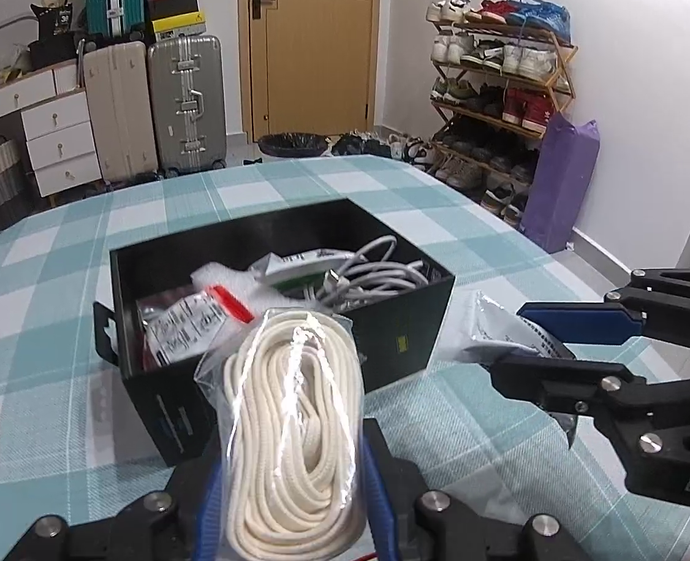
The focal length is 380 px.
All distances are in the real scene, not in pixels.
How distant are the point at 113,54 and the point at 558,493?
6.390 feet

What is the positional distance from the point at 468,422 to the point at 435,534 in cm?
16.4

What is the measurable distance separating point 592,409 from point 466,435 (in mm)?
118

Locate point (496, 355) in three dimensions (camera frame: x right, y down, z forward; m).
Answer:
(0.058, 0.026, 0.131)

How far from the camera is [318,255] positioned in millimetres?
227

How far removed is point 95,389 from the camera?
20.0 centimetres

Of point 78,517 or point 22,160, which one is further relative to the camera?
point 22,160

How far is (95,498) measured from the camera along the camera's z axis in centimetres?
14.1

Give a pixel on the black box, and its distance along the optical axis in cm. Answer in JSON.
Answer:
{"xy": [398, 347], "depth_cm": 21.4}

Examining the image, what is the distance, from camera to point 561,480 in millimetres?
179

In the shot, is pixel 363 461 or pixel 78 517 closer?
pixel 363 461

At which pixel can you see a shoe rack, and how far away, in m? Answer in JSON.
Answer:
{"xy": [496, 84], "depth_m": 1.488}

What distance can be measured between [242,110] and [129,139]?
82.9 cm

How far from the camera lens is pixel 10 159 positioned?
123.2 centimetres

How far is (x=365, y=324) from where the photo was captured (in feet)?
0.61

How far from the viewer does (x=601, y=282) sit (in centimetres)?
129.2

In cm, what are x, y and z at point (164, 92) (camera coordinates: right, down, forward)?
(-79.8, -91.5, 145.9)

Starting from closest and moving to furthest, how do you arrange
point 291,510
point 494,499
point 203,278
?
point 291,510, point 494,499, point 203,278

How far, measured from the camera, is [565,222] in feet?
4.40
